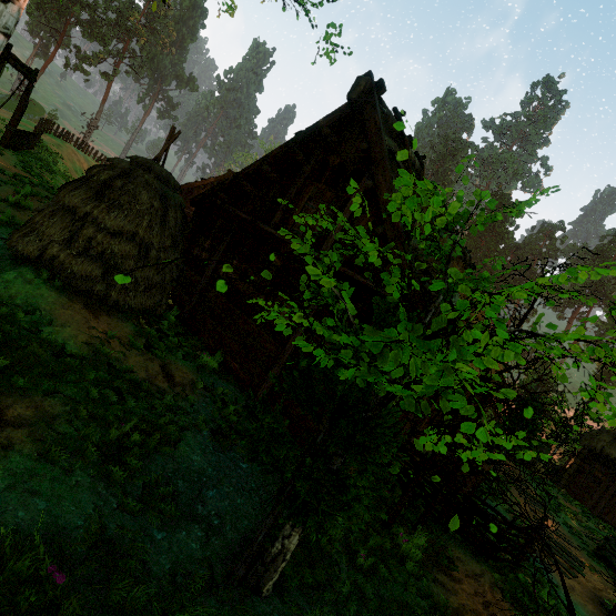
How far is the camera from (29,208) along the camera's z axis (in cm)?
1007

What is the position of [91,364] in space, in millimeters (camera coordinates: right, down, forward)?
(-3626, 951, 6002)

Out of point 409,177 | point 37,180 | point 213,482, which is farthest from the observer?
point 37,180

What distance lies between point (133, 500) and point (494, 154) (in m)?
80.1

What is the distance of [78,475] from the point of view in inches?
160

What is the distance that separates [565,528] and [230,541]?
14975 mm

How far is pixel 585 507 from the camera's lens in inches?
747

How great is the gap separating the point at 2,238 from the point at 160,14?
8059 centimetres

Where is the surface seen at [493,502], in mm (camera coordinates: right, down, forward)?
(5937, 6216, 11119)

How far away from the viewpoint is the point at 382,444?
3516 millimetres

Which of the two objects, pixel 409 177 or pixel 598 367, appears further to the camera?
pixel 598 367

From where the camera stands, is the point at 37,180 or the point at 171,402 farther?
the point at 37,180

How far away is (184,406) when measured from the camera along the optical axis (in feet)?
21.2

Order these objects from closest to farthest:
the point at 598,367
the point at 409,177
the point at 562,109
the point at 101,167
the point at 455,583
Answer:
the point at 409,177, the point at 455,583, the point at 101,167, the point at 598,367, the point at 562,109

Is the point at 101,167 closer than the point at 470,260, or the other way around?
the point at 101,167

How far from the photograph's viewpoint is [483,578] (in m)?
6.42

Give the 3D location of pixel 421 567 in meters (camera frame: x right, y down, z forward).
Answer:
(1.90, 4.34, 5.81)

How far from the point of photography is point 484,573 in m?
6.57

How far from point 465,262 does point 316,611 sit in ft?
46.6

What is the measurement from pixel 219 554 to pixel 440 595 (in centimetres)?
370

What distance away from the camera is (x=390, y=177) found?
763 cm

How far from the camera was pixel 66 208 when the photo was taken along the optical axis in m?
7.24

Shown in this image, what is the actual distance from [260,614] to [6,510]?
8.92 ft
